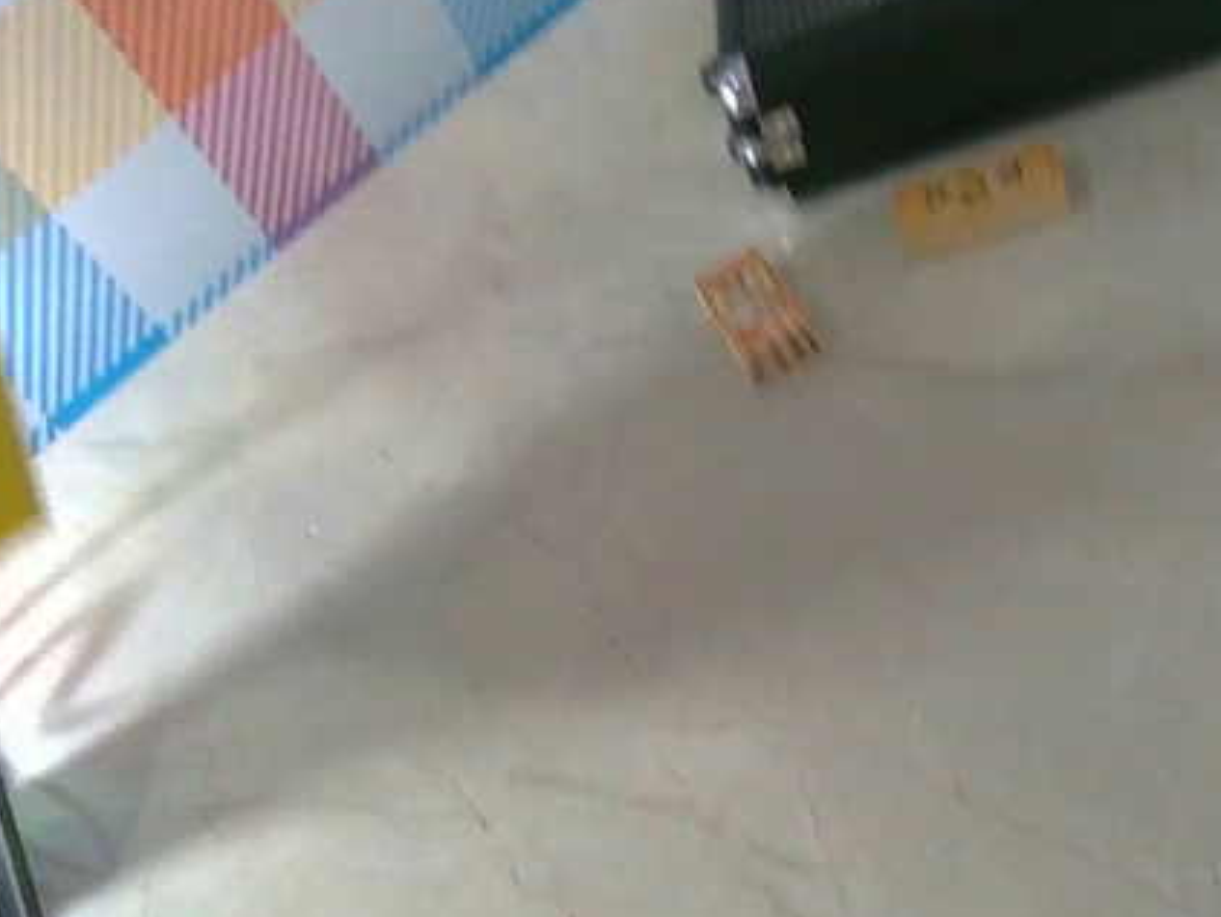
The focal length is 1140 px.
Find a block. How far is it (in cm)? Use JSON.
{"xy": [973, 203], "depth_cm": 41.4}
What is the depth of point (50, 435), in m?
0.694
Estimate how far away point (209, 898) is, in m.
0.391
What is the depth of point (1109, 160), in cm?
41.5
